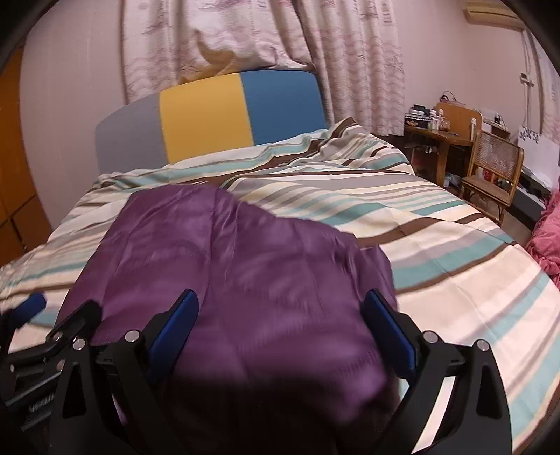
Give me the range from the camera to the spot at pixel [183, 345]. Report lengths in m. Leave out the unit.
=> 0.092
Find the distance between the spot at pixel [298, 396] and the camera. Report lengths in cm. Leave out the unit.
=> 7.8
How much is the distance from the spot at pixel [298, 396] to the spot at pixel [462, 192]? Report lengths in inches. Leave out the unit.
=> 62.4
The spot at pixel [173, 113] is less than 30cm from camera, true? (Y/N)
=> N
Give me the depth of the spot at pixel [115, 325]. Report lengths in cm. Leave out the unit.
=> 10.6
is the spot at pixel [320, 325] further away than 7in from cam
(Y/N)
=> N
